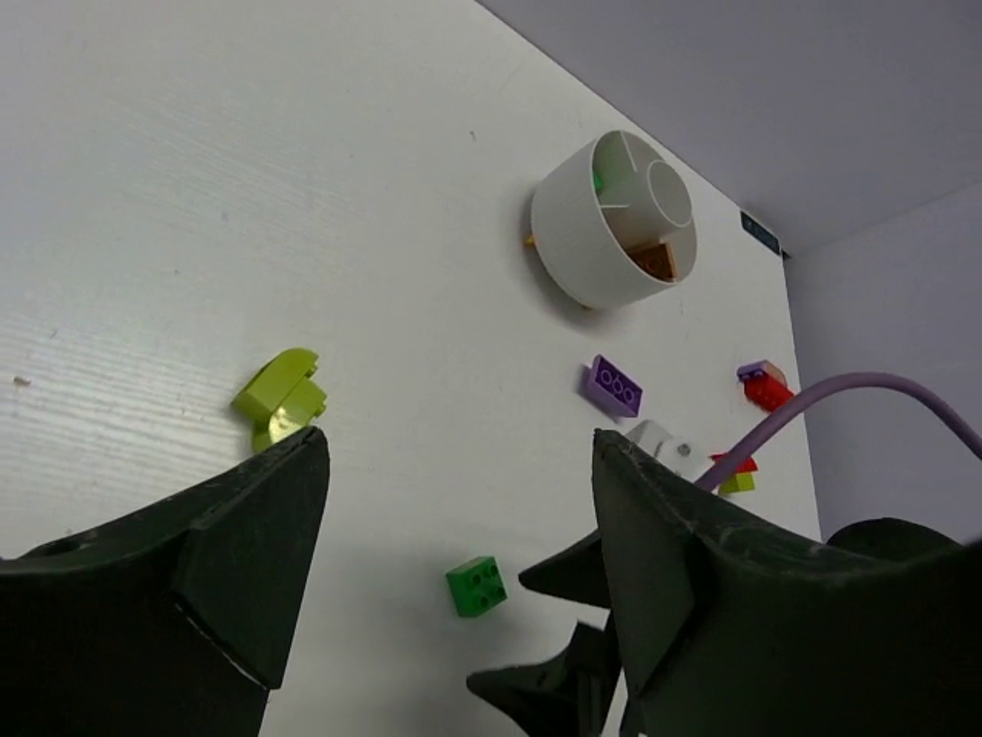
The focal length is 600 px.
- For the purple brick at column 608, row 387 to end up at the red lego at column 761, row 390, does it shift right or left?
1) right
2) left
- 1
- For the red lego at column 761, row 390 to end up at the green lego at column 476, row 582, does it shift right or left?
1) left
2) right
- 1
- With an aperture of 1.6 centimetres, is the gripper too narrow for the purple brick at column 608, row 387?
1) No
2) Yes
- 2
